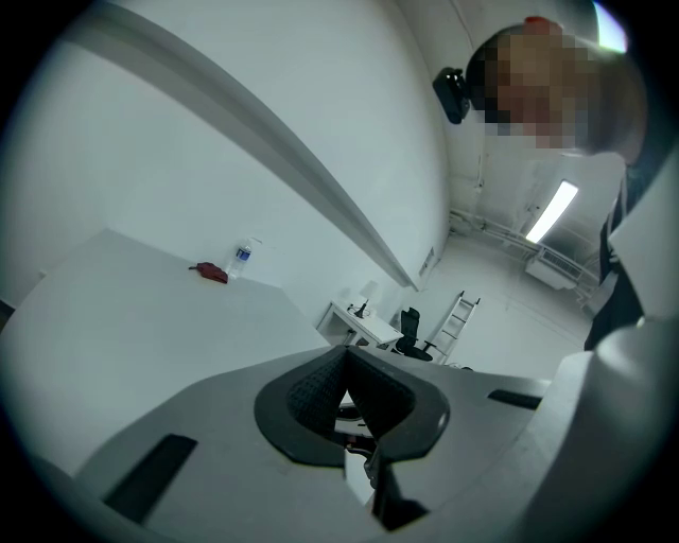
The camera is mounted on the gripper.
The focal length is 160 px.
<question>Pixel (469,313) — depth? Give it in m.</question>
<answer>Approx. 2.195 meters</answer>
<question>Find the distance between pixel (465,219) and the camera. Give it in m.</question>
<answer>Approx. 2.115 meters</answer>
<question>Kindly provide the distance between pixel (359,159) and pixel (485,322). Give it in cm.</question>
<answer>Approx. 301.3 centimeters</answer>
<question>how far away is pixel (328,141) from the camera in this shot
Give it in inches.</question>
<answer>Approx. 21.1 inches</answer>
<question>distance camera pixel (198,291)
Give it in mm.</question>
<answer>Approx. 421 millimeters</answer>
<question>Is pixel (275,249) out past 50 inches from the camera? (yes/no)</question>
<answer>No</answer>
